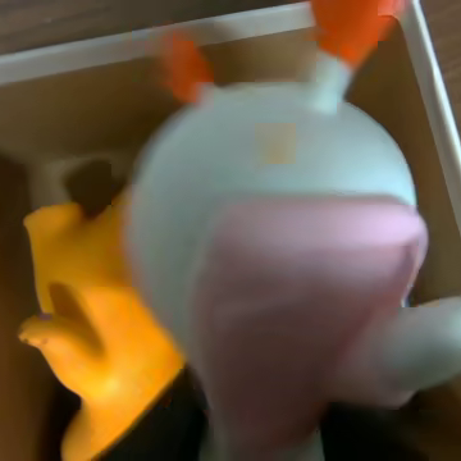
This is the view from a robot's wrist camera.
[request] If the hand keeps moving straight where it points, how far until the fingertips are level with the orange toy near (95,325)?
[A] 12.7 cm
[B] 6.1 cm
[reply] [B]
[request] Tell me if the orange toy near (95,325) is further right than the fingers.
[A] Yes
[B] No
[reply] [B]
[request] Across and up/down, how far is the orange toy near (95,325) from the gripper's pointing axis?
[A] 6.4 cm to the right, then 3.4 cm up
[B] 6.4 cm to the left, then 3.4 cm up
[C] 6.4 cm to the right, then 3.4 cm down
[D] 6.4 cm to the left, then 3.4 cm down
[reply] [D]
